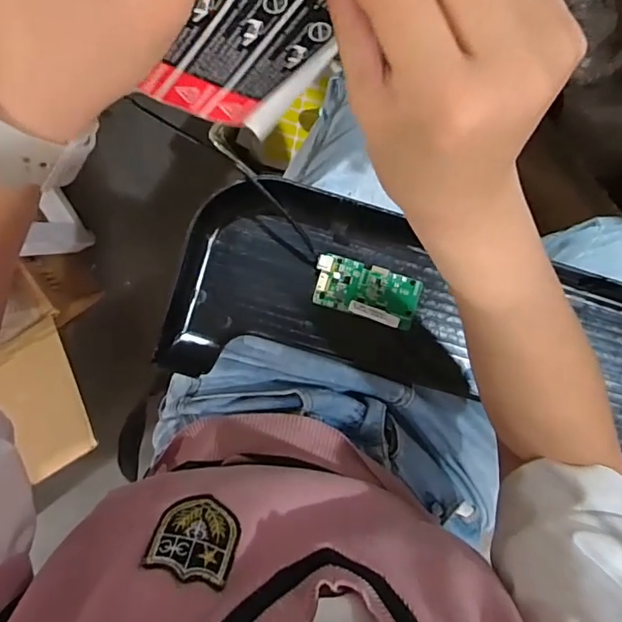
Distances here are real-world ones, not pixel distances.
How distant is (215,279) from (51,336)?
1.478 ft

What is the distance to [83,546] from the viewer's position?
0.26 metres

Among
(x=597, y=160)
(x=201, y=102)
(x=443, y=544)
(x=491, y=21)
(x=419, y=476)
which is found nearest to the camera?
(x=491, y=21)

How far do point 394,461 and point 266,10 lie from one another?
0.35 metres

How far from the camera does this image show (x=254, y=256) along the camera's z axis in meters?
0.48

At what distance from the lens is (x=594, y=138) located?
0.91 m

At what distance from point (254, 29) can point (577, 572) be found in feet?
0.94

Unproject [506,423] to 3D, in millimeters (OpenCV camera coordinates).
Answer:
(122, 70, 322)

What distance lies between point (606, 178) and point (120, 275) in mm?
956

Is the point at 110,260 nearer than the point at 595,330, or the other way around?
the point at 595,330

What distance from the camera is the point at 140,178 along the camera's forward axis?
1.05 m

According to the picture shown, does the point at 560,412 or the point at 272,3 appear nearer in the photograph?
the point at 272,3

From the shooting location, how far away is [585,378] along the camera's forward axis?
1.029ft

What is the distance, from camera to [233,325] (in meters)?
0.48

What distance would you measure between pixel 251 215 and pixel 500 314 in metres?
0.27

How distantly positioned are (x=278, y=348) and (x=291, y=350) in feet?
0.04

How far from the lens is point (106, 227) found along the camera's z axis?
105.7 centimetres

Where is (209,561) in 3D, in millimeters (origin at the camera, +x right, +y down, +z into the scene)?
(-50, 123, 253)

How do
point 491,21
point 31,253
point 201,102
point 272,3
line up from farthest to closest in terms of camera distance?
point 31,253
point 201,102
point 272,3
point 491,21

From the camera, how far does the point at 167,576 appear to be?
243mm

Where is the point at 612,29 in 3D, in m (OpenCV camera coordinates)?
(0.499, -0.466, 0.855)

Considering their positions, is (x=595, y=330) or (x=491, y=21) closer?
(x=491, y=21)

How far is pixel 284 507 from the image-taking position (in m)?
0.31
